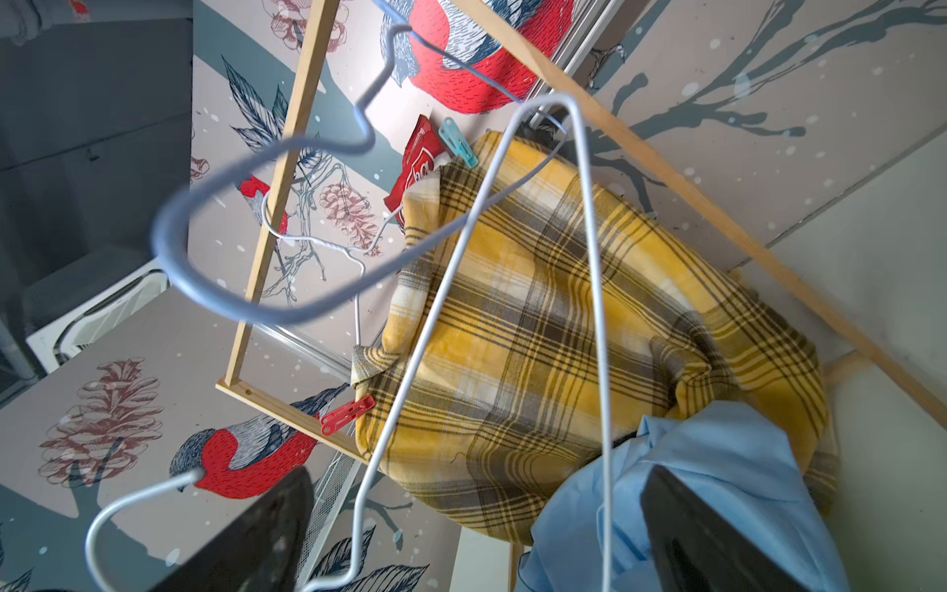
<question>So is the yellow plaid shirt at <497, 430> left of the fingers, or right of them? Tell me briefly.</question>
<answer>To center on the yellow plaid shirt at <497, 430>, the arm must translate right.</answer>
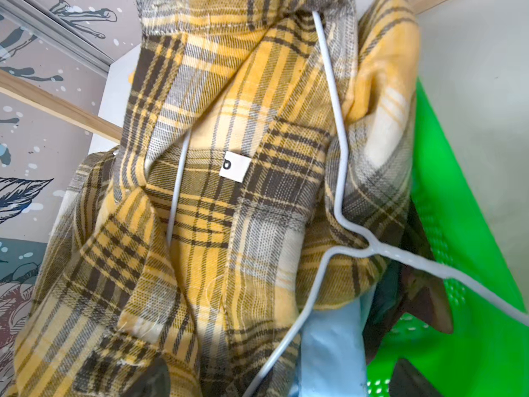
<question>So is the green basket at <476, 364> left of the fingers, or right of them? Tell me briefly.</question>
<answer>To center on the green basket at <476, 364>, the arm must translate right.</answer>
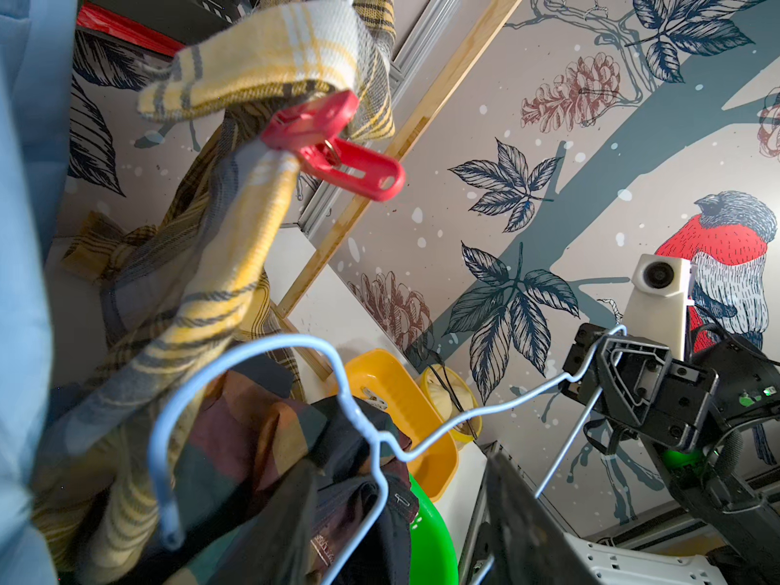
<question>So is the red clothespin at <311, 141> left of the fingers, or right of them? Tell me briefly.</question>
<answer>To center on the red clothespin at <311, 141>, the arm must translate left.</answer>
